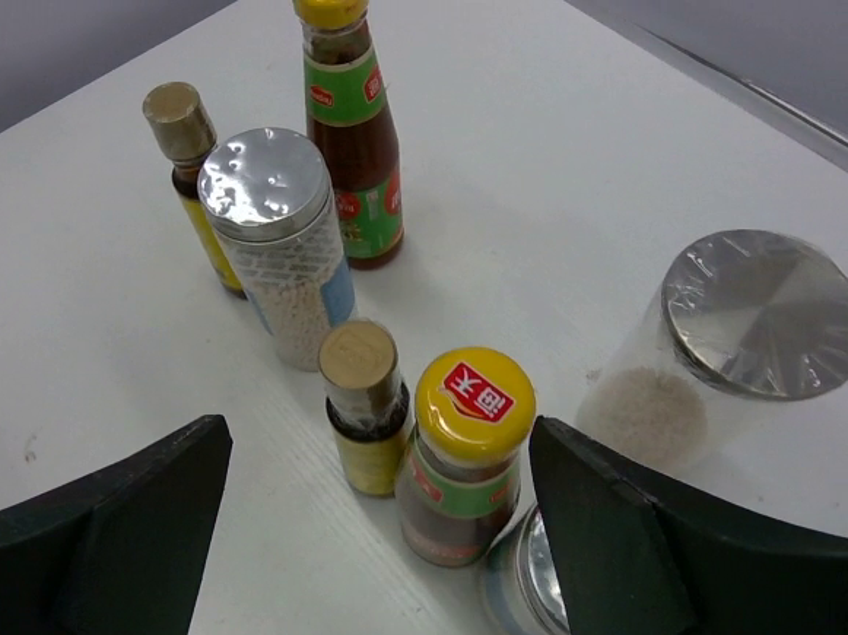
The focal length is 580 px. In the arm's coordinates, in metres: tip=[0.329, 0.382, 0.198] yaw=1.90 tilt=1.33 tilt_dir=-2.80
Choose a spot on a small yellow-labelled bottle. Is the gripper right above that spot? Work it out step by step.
Small yellow-labelled bottle: at (362, 409)
Where the gripper would land: (397, 544)
Error right in the image ≈ -0.009 m
Error up in the image ≈ 0.029 m
Image right, in the arm's axes = (cos(yaw), sin(yaw)) = (cos(1.90), sin(1.90)) = (-0.323, 0.946)
Image up, in the arm's axes = (-sin(yaw), cos(yaw)) = (-0.946, -0.323)
Move = error right × image right + error up × image up = -0.009 × (-0.323, 0.946) + 0.029 × (-0.946, -0.323) = (-0.025, -0.018) m
Goal = tip + move = (0.329, 0.382) + (-0.025, -0.018) = (0.304, 0.364) m
Length of the move = √((-0.025)² + (-0.018)²) = 0.031 m
Lined up (within 0.02 m)? 0.031 ≥ 0.02, so no
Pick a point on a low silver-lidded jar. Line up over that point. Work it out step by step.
Low silver-lidded jar: at (534, 584)
Where the gripper would land: (397, 544)
Error right in the image ≈ 0.046 m
Error up in the image ≈ -0.034 m
Image right, in the arm's axes = (cos(yaw), sin(yaw)) = (cos(1.90), sin(1.90)) = (-0.323, 0.946)
Image up, in the arm's axes = (-sin(yaw), cos(yaw)) = (-0.946, -0.323)
Move = error right × image right + error up × image up = 0.046 × (-0.323, 0.946) + (-0.034) × (-0.946, -0.323) = (0.017, 0.054) m
Goal = tip + move = (0.329, 0.382) + (0.017, 0.054) = (0.346, 0.436) m
Length of the move = √(0.017² + 0.054²) = 0.057 m
Lined up before moving (within 0.02 m)? 0.057 ≥ 0.02, so no
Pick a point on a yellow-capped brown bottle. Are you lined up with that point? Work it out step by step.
Yellow-capped brown bottle: at (466, 456)
Where the gripper would land: (397, 544)
Error right in the image ≈ 0.023 m
Error up in the image ≈ -0.005 m (as if seen from straight overhead; perspective puts the point's pixel above the landing spot)
Image right, in the arm's axes = (cos(yaw), sin(yaw)) = (cos(1.90), sin(1.90)) = (-0.323, 0.946)
Image up, in the arm's axes = (-sin(yaw), cos(yaw)) = (-0.946, -0.323)
Move = error right × image right + error up × image up = 0.023 × (-0.323, 0.946) + (-0.005) × (-0.946, -0.323) = (-0.003, 0.023) m
Goal = tip + move = (0.329, 0.382) + (-0.003, 0.023) = (0.326, 0.405) m
Length of the move = √((-0.003)² + 0.023²) = 0.023 m
Lined up (within 0.02 m)? 0.023 ≥ 0.02, so no
